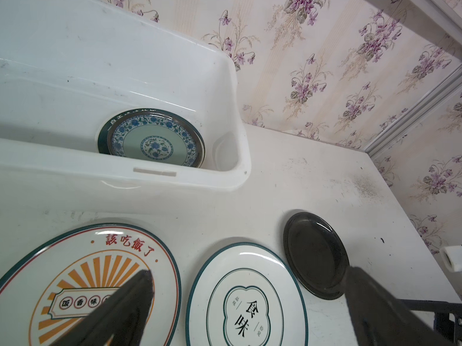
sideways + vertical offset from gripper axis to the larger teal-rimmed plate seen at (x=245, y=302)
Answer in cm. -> Left by 0.5 cm, then down by 20.6 cm.
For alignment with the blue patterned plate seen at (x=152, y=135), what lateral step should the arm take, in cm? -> Left by 17.8 cm.
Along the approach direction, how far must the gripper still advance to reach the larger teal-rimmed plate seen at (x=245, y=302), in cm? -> 11.4 cm.
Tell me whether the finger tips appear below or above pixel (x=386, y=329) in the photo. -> Above.
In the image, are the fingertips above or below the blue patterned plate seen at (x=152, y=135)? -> Below.
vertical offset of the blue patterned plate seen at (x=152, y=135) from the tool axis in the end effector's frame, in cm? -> Down by 2.9 cm.
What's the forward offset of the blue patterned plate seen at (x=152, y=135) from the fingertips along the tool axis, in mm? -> 298 mm.
